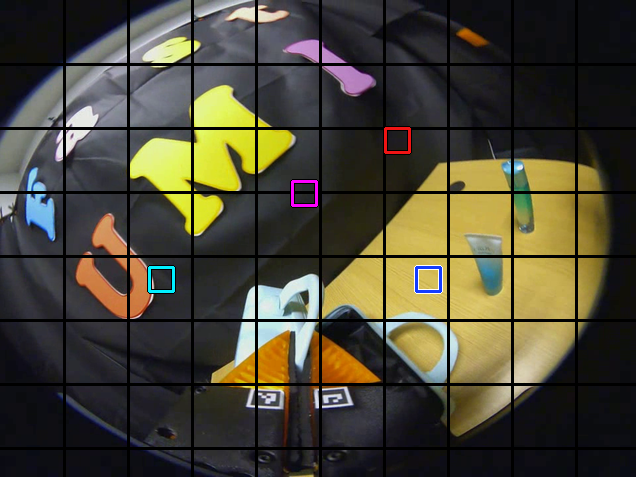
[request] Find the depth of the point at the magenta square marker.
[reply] Depth: 47.6 cm.
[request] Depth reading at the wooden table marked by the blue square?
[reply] It's roughly 35.7 cm from the lens.
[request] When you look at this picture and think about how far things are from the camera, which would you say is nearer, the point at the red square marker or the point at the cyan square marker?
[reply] Should be the point at the cyan square marker.
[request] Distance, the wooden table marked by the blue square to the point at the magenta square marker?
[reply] approx 33.6 cm
